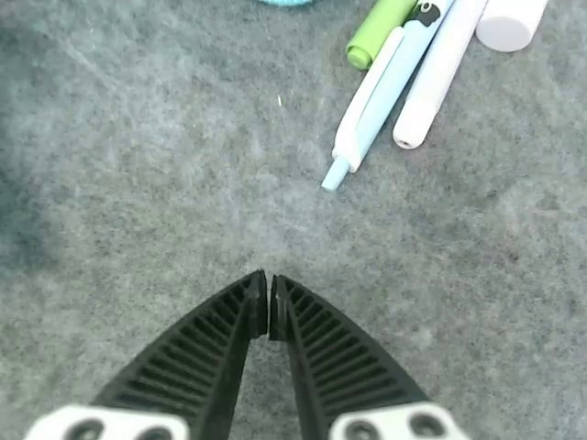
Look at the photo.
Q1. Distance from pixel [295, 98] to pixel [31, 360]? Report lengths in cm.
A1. 11.7 cm.

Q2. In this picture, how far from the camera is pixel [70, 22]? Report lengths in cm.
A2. 13.2 cm.

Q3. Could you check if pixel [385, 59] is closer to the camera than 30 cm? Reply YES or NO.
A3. YES.

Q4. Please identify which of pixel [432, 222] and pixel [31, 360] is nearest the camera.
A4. Pixel [31, 360].

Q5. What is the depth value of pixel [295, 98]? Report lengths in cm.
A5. 14.3 cm.

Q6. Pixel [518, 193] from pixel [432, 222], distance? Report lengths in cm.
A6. 3.6 cm.

